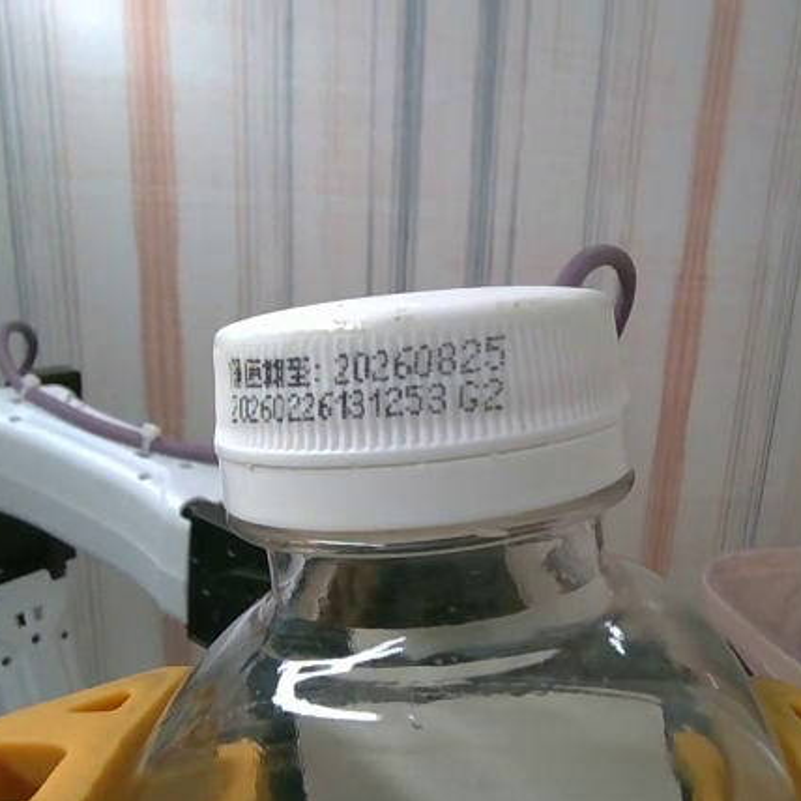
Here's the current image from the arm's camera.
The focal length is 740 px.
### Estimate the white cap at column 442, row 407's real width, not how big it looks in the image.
Close to 2.3 cm.

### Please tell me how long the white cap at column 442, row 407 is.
I make the white cap at column 442, row 407 about 4.7 cm.

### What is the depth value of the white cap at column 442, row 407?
Looks like 7.3 cm.

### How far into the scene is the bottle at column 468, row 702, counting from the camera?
Estimated at 7.2 cm.

